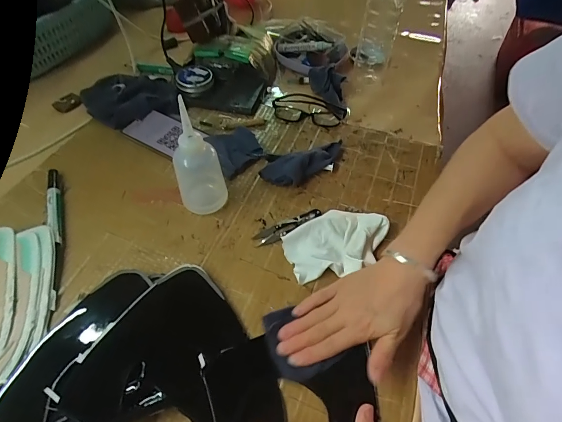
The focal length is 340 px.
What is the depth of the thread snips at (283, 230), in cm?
47.2
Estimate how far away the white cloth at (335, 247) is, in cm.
45.2
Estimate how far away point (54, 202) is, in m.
0.476
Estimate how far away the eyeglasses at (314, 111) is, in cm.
59.9
